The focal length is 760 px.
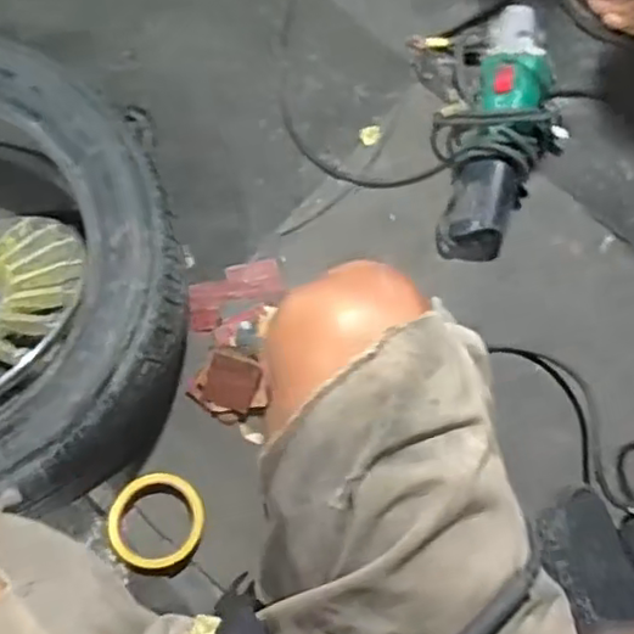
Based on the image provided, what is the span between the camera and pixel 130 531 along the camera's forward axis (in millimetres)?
765

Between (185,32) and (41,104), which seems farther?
(185,32)

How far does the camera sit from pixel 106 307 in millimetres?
689

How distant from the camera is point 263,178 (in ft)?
3.066

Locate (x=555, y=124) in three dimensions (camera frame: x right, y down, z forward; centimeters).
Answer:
(28.3, -22.4, 94.4)

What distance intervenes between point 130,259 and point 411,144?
39.8 centimetres

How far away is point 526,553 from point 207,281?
1.749 ft

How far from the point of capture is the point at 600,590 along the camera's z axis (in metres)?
0.755

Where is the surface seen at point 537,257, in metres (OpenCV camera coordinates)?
(0.255, -0.065, 0.902)

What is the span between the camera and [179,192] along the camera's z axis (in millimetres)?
913

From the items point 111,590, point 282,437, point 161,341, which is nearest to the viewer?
point 282,437

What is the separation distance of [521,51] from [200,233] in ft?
1.350

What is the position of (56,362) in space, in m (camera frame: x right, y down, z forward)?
(-0.236, 0.043, 0.674)

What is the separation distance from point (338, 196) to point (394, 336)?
1.820ft

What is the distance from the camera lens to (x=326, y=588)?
39.9 centimetres

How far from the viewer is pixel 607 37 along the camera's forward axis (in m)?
0.987

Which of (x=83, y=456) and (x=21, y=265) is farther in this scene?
(x=21, y=265)

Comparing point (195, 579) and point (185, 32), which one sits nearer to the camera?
point (195, 579)

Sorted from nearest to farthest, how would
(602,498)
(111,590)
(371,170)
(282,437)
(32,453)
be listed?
(282,437), (111,590), (32,453), (602,498), (371,170)

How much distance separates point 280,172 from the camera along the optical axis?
36.89 inches

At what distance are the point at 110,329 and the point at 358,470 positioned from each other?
14.60 inches

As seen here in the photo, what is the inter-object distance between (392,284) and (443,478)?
10.7cm

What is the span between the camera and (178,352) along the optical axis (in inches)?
32.33
